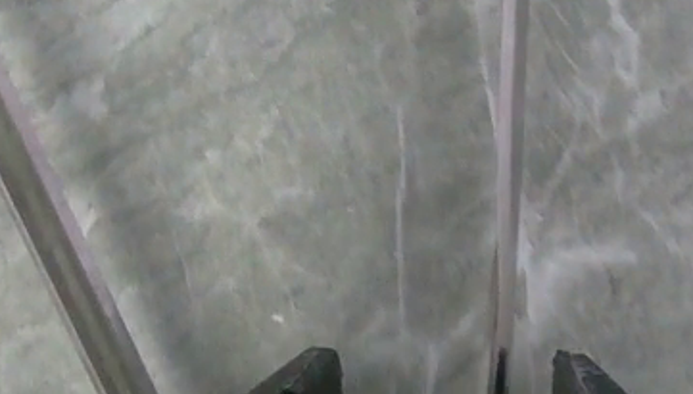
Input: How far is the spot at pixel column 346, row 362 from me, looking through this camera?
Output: 0.159 m
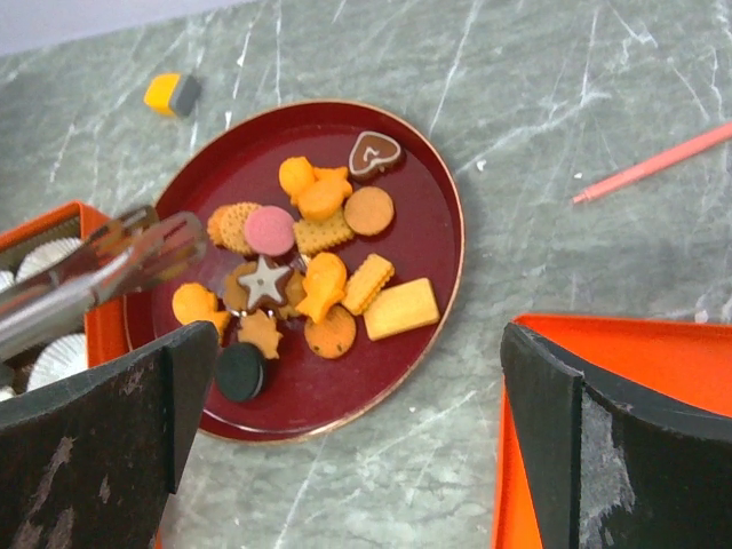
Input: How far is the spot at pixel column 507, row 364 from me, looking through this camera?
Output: 0.142 m
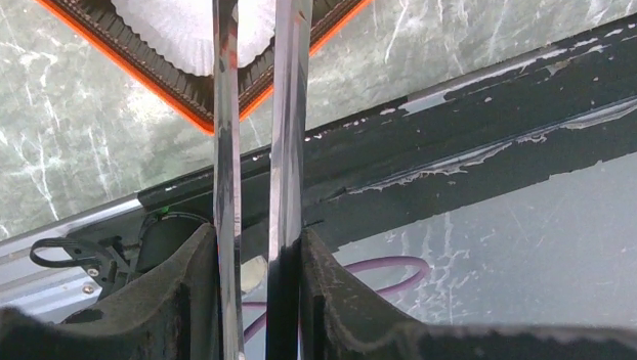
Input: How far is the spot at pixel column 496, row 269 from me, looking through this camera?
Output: 0.456 m
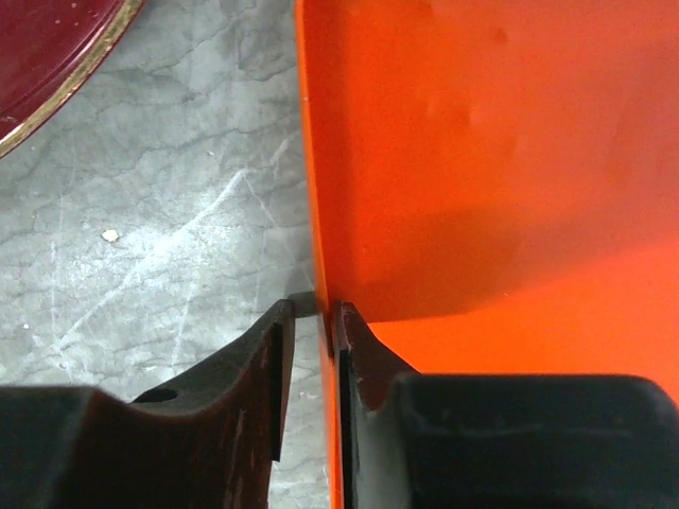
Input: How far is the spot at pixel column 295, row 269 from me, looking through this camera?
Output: 0.145 m
